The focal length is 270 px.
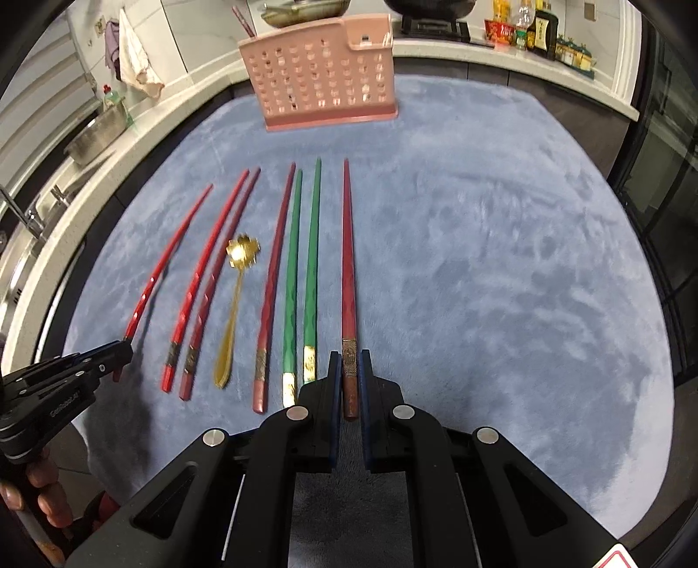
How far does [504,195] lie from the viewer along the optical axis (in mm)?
205

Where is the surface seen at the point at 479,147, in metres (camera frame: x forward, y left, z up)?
(0.246, -0.144, 0.164)

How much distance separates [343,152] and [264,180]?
9.0cm

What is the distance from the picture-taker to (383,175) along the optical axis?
0.234m

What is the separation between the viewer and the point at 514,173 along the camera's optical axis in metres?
0.219

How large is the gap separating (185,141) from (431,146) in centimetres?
45.6

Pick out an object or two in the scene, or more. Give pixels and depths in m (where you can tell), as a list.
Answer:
- cloth [135,57]
- dark red chopstick [348,262]: 0.188 m

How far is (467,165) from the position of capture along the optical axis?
230mm

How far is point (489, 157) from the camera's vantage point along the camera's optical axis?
0.772ft

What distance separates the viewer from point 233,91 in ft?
1.968

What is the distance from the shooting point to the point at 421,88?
1.159 feet

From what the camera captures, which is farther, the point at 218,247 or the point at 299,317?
the point at 218,247

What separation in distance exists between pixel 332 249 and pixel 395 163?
0.119m

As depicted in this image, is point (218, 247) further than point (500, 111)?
No

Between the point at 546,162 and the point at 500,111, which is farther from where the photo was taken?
the point at 500,111

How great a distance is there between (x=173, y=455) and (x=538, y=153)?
0.464 meters

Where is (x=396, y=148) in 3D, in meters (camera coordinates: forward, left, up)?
(0.256, -0.049, 0.154)

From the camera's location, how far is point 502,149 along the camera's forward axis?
242mm
